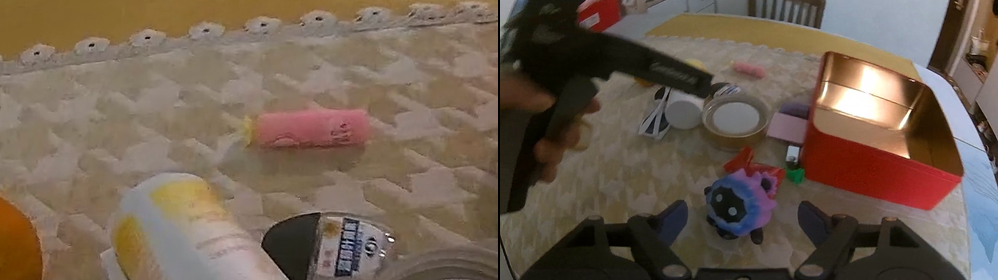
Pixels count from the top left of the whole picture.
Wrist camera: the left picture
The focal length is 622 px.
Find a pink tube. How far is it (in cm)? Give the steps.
Location: (310, 131)
Edges: (248, 130), (371, 127)
Size in the image = sqrt((371 - 248)^2 + (130 - 127)^2) = 123 px
Actual size ≈ 5.9 cm
Distance from the camera = focal length * actual size / size in the image = 622 * 5.9 / 123 = 29.8 cm
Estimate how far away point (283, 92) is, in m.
0.333
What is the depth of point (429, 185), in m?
0.282
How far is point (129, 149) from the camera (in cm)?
30.2
